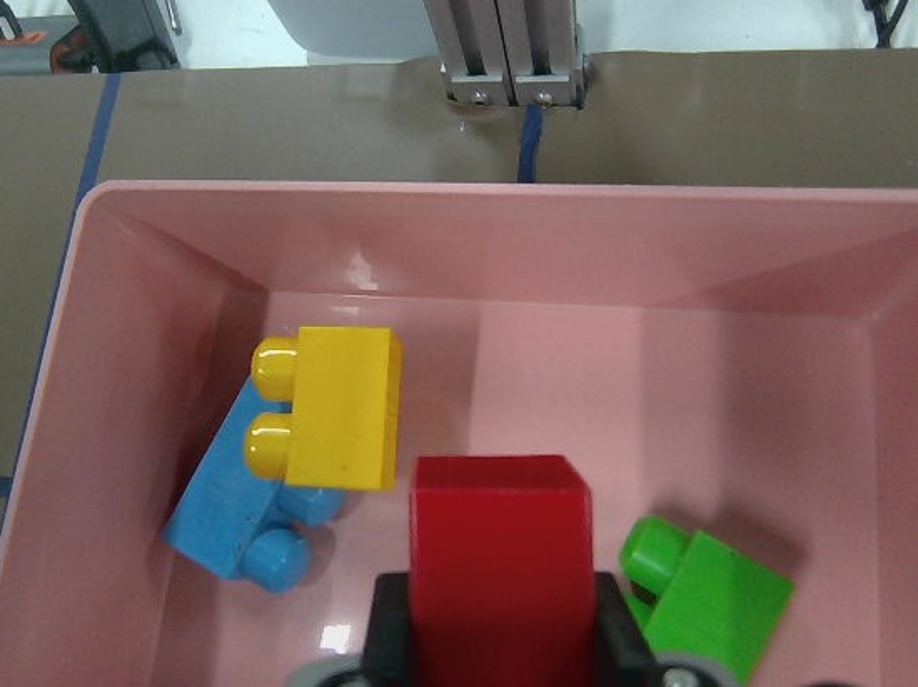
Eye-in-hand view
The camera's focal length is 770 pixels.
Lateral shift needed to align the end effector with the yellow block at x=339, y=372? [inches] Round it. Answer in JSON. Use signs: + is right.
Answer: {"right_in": -2}
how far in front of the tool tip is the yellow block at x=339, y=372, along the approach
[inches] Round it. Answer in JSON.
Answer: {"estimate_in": 6}
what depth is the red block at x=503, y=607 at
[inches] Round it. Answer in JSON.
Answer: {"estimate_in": 5}
